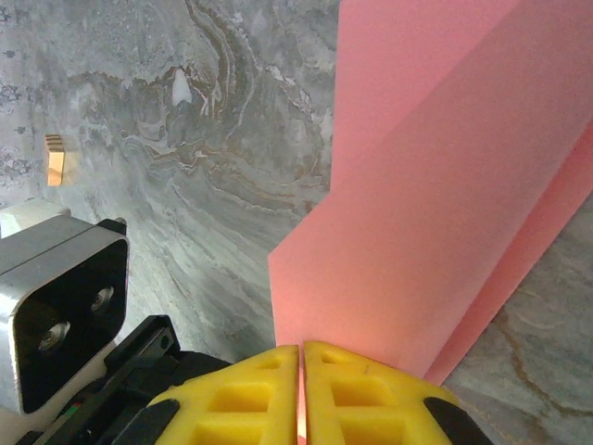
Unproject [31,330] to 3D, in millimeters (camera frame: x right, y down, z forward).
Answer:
(-65, 26, 88)

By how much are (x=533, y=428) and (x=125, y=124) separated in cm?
26.8

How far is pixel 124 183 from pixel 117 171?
17 mm

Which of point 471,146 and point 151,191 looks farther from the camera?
point 151,191

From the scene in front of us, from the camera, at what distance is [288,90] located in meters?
0.126

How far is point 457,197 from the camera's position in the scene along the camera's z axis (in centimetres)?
8.3

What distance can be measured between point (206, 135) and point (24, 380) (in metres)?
0.118

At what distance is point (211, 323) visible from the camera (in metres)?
0.193

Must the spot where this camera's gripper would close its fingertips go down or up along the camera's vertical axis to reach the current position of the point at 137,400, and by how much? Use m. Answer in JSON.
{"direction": "down", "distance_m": 0.029}

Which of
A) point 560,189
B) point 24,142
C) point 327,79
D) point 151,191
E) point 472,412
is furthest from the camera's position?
point 24,142

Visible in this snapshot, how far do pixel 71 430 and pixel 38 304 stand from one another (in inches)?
2.15

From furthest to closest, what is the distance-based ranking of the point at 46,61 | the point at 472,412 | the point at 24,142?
the point at 24,142 > the point at 46,61 > the point at 472,412

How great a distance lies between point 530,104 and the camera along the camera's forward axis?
0.072m

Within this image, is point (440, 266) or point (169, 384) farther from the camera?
point (169, 384)

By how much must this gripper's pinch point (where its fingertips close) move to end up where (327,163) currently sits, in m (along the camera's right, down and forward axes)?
(0.009, -0.055, 0.024)

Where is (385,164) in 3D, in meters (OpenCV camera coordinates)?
(0.023, -0.015, 0.096)

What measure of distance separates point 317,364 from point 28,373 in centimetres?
7.5

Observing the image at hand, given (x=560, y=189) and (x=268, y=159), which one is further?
(x=268, y=159)

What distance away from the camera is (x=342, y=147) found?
111 mm

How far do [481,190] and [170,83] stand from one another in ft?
0.554

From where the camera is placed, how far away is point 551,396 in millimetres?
78

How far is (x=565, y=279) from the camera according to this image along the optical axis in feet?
0.241

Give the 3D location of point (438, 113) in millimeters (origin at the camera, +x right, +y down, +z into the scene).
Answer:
(33, -26, 86)

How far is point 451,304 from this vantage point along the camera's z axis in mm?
88

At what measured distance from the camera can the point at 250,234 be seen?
15.5 cm

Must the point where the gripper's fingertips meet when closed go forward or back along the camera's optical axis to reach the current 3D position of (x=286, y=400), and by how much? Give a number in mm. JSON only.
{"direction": "back", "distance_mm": 30}

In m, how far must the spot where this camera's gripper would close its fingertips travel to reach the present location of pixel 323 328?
0.010
